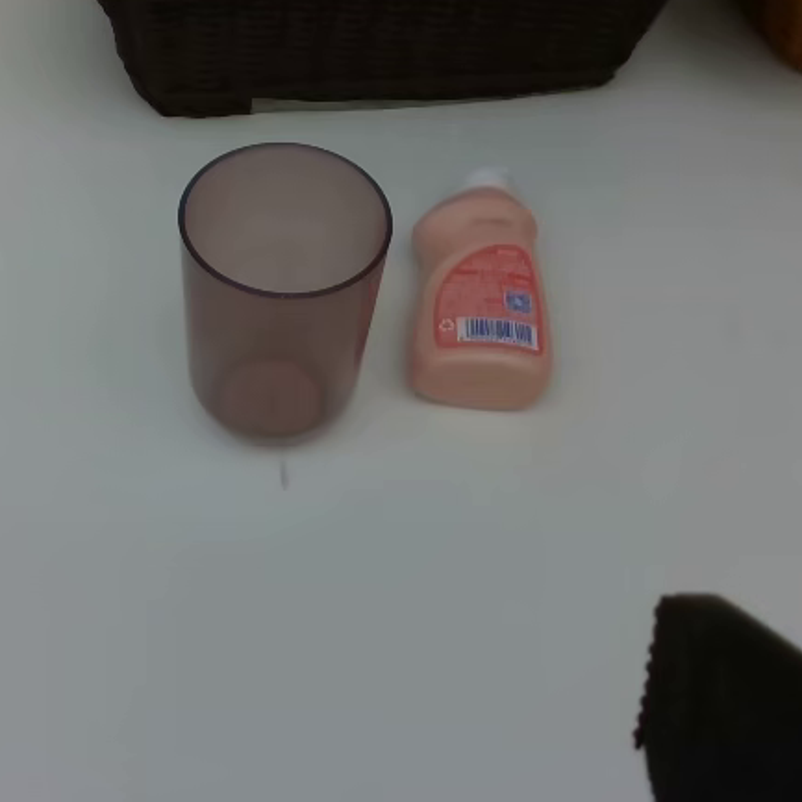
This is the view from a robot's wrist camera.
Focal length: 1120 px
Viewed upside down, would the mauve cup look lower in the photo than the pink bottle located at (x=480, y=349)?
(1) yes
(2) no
1
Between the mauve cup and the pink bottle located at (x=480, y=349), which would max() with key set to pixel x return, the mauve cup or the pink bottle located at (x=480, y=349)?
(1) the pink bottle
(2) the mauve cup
1
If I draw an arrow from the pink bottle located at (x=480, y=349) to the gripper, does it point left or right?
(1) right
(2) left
2
